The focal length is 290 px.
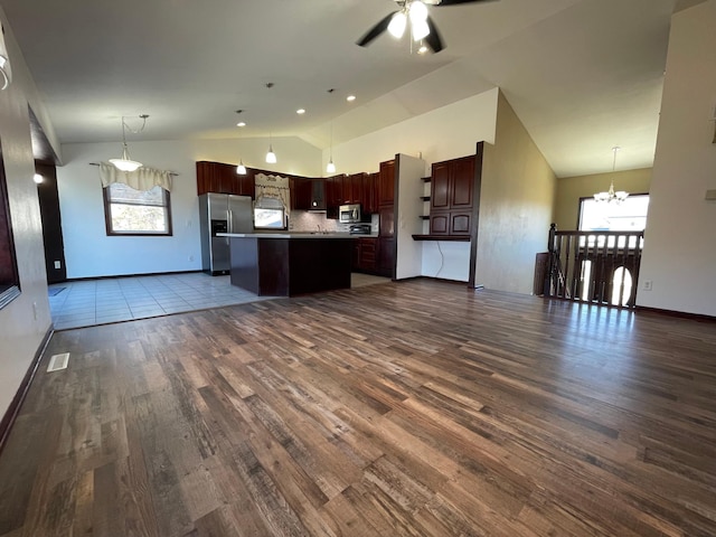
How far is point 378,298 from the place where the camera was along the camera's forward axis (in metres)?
4.51

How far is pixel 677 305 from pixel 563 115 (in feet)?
13.4

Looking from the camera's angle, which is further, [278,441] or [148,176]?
[148,176]

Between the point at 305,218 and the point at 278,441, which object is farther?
the point at 305,218

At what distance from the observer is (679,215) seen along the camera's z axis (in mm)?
3438

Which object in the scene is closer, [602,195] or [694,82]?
[694,82]

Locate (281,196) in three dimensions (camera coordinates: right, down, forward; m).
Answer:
(-2.02, -1.90, 7.76)

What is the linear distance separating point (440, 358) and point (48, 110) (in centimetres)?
575

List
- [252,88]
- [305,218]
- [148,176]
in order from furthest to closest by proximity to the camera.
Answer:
[305,218], [148,176], [252,88]

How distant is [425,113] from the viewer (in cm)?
611

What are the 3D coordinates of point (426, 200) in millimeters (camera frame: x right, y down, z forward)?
(1458, -1435, 6238)

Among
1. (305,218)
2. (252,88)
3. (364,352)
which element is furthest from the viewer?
(305,218)

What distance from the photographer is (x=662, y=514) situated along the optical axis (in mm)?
1054

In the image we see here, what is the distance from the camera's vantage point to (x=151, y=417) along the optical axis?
5.20 feet

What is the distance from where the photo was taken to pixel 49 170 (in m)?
5.30

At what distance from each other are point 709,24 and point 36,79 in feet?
23.7

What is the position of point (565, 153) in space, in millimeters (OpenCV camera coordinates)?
(5038, -2784, 7145)

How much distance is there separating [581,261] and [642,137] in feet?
11.9

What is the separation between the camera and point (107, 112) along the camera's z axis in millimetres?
4273

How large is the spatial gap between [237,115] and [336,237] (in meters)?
2.95

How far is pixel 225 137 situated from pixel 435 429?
7.46 m

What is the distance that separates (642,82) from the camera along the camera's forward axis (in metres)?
4.63

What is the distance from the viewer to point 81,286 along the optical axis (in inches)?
204
